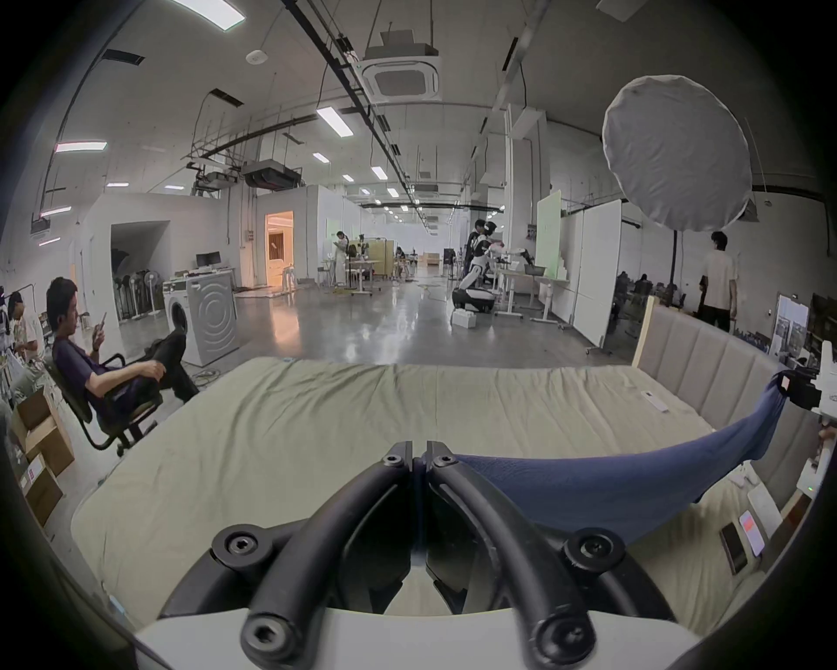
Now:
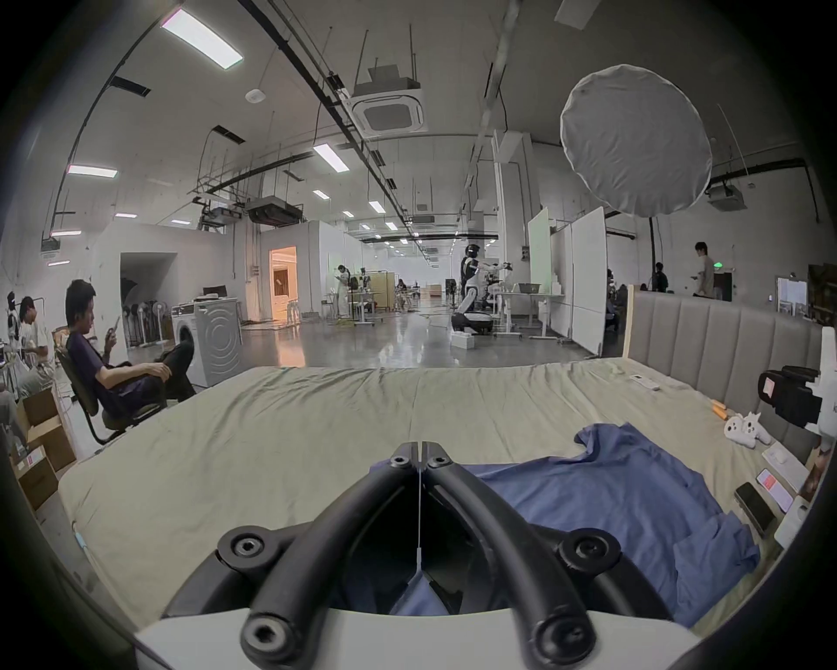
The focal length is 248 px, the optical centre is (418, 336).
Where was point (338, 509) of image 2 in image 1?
on the gripper
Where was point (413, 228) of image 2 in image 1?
[415, 195]
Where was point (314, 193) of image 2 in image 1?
[314, 156]
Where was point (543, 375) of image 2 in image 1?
[561, 384]
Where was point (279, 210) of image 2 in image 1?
[276, 174]
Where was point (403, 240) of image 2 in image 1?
[403, 206]
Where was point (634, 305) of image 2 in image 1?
[651, 319]
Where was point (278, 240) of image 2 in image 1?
[274, 205]
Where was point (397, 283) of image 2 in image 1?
[395, 251]
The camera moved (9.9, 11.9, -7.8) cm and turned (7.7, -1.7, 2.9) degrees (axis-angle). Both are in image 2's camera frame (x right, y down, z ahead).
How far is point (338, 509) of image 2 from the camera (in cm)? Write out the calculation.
In image 1: it moves with the camera, so can't triangulate
Depth ≈ 6.0 cm
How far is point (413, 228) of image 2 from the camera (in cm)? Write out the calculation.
In image 1: (415, 195)
Lens distortion: too large to triangulate
Depth ≈ 753.2 cm
